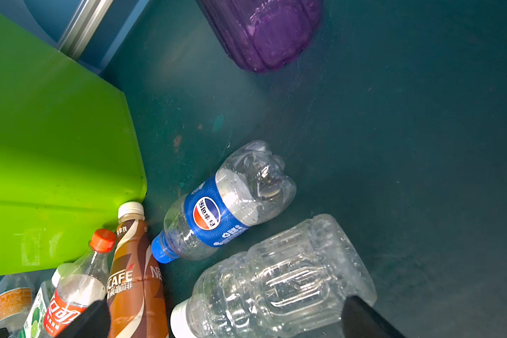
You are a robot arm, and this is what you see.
Prompt: Would cropping away the left half of the photo leave the blue cap at pixel (161, 250) in it?
Response: No

Prompt: Is it untrue that the blue-labelled bottle at pixel (246, 195) is not right of the blue cap at pixel (161, 250)?
Response: Yes

